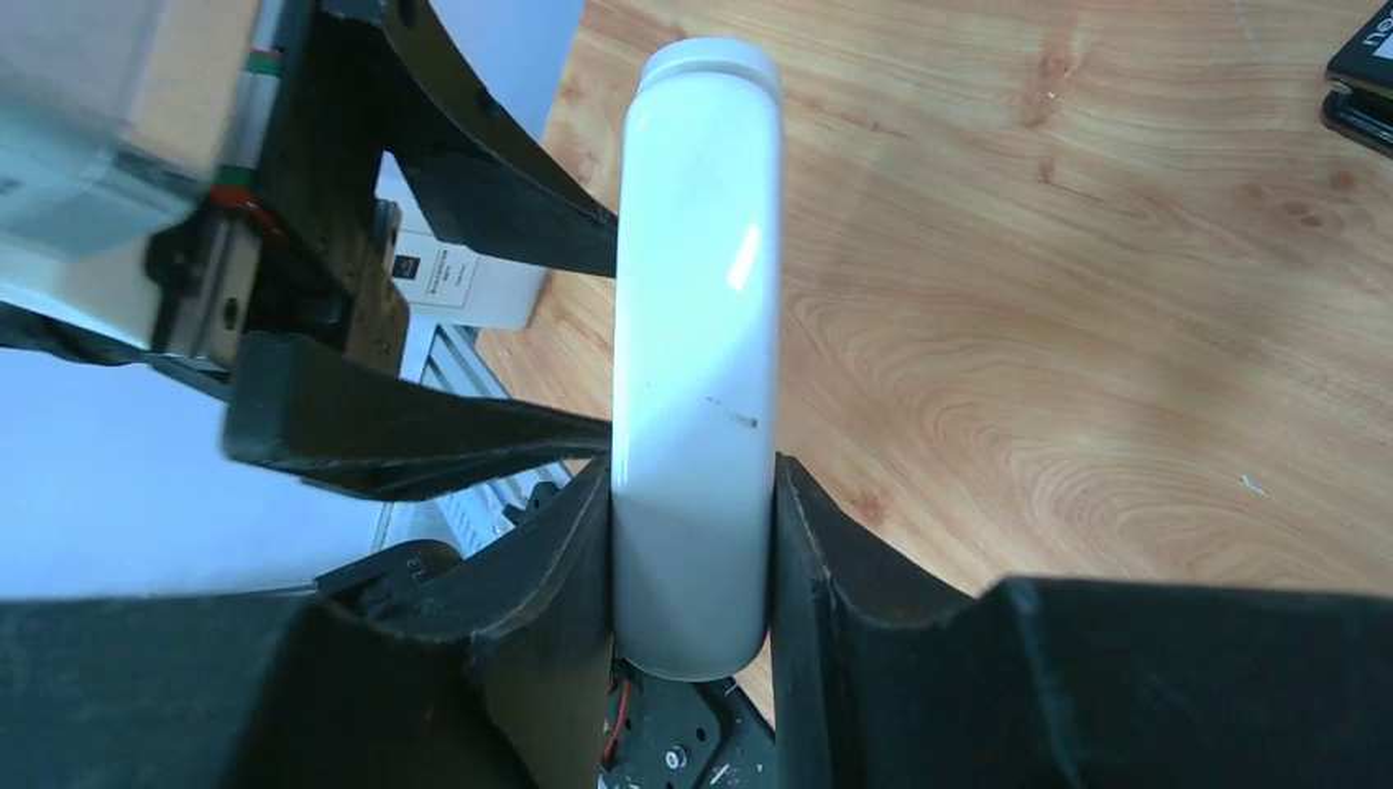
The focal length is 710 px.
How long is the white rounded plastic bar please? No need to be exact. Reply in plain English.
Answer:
Approximately 106 millimeters.
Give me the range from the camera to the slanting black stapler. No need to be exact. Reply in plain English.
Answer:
The camera is 182 millimeters from the slanting black stapler.
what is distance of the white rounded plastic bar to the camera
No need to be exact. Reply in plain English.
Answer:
Roughly 113 millimeters.
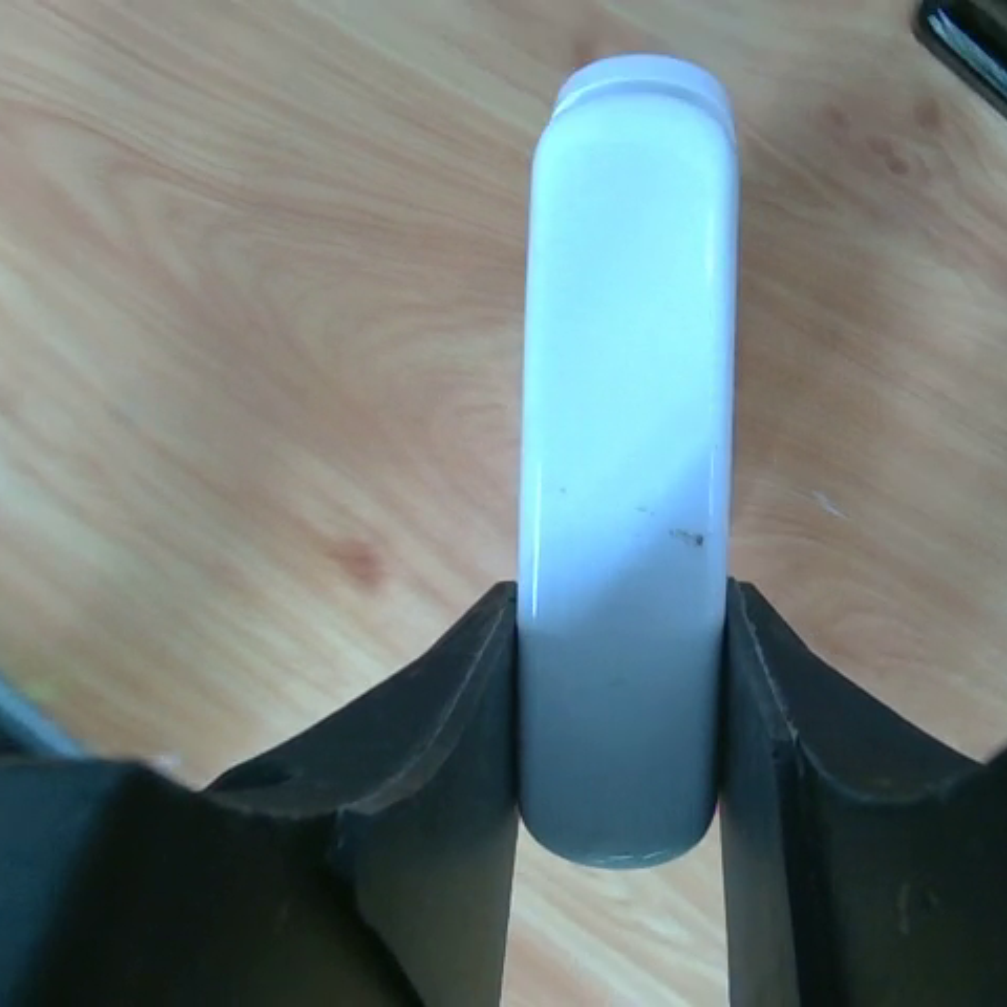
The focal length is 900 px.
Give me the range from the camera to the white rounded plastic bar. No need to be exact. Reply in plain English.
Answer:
The camera is 113 millimeters from the white rounded plastic bar.
